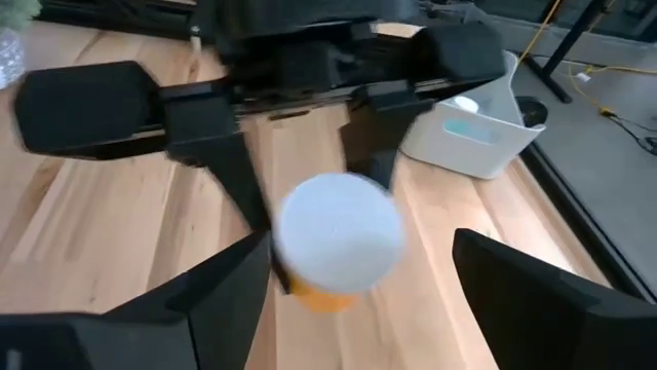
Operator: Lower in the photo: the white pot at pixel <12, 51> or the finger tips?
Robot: In the photo, the finger tips appear lower than the white pot at pixel <12, 51>.
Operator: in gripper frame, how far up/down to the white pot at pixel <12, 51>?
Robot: In the gripper's own frame, the vertical correction needed to align with the white pot at pixel <12, 51> is 6.4 cm up.
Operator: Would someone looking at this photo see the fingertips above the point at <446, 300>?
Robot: Yes.
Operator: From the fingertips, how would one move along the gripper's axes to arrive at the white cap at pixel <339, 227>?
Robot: About 0.9 cm left, 0.4 cm up and 0.2 cm forward.
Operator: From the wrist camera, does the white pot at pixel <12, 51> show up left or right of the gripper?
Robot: Left, that's it.
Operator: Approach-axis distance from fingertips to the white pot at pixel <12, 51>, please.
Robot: The white pot at pixel <12, 51> is 23.3 cm ahead.
